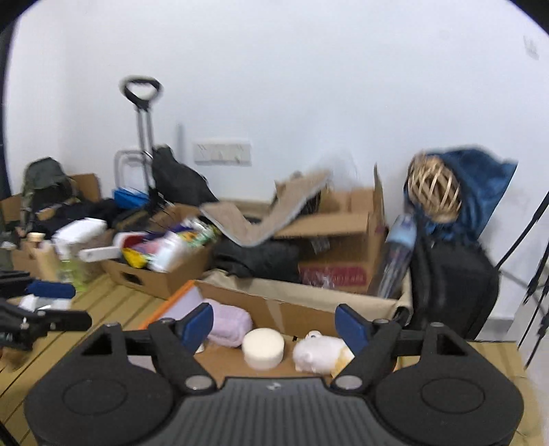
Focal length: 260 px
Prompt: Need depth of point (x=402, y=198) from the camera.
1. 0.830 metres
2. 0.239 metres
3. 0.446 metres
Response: 1. 0.830 metres

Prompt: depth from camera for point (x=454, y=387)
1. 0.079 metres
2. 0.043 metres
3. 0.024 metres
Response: 2. 0.043 metres

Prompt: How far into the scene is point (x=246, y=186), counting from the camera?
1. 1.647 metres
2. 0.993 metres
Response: 2. 0.993 metres

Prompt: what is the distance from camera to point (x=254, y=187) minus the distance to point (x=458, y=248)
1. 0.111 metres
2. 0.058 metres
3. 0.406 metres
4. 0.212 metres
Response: 3. 0.406 metres

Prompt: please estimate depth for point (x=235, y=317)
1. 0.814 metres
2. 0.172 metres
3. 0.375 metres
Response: 3. 0.375 metres

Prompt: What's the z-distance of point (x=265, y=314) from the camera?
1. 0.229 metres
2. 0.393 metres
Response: 2. 0.393 metres

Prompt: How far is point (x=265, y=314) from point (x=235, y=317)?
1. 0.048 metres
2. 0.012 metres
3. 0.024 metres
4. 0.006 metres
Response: 1. 0.048 metres

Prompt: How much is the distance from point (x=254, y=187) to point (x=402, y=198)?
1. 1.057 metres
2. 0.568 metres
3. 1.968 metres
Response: 2. 0.568 metres

